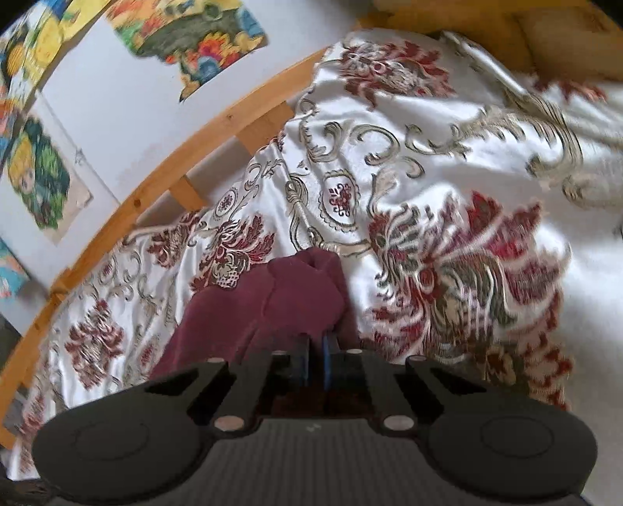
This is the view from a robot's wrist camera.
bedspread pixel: x=447, y=155
